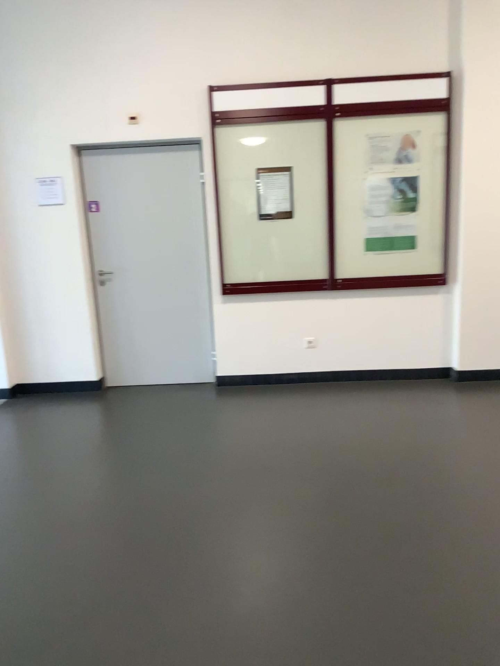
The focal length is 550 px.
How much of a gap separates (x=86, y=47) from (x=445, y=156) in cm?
288

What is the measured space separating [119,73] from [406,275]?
2.75 meters

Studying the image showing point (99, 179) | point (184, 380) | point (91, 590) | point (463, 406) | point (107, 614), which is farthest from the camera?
point (184, 380)

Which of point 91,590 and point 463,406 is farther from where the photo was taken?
point 463,406

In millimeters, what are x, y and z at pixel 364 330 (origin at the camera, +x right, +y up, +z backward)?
(946, 5, -4617)

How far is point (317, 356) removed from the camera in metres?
4.69

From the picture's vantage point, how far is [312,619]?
1.96m

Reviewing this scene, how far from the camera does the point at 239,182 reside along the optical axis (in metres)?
4.38

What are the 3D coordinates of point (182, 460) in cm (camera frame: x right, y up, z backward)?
(-41, -77, -331)

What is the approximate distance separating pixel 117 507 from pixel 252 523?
0.71 metres

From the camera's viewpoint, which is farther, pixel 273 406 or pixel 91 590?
pixel 273 406

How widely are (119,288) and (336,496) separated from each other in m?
2.75

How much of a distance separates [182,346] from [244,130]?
1848 mm

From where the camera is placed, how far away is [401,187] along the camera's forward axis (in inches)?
171

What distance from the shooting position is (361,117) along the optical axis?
13.9 ft

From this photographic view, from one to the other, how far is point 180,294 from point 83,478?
6.52ft

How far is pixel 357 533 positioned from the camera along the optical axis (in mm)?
2463

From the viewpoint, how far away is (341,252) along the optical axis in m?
4.47

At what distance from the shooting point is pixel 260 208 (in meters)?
4.41

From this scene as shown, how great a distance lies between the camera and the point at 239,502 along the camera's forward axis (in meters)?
2.79

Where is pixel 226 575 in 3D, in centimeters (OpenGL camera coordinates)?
(-10, -98, -223)

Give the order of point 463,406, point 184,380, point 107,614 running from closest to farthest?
point 107,614 < point 463,406 < point 184,380

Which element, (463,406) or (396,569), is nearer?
(396,569)
